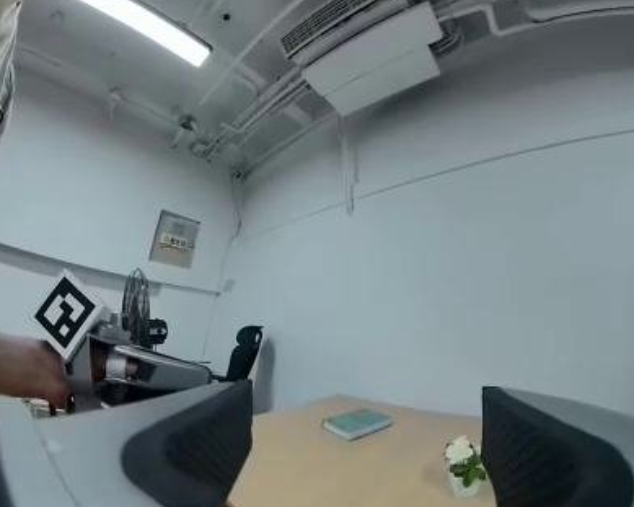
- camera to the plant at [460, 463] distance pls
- approx. 0.38 meters
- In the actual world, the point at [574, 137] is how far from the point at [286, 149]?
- approx. 2.61 meters
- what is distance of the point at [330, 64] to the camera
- approx. 1.46 meters
